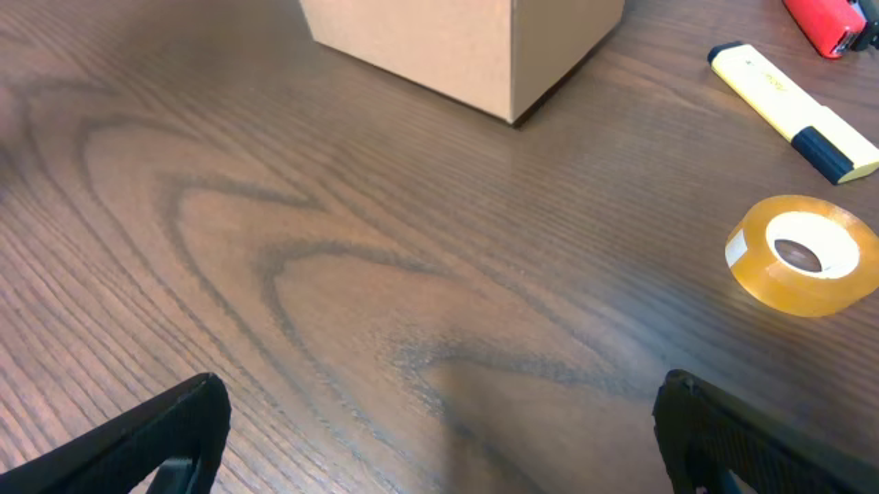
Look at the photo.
Q1. The box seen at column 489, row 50 — left of the gripper or not?
[1] Yes [2] No
A1. 2

Q2. Distance the end effector must still advance to draw even with the box?
[1] 0.12m [2] 0.19m
A2. 2

Q3. Which way must you shift to be aligned with the highlighter seen at column 838, row 150: left or right?
[1] right [2] left
A3. 1

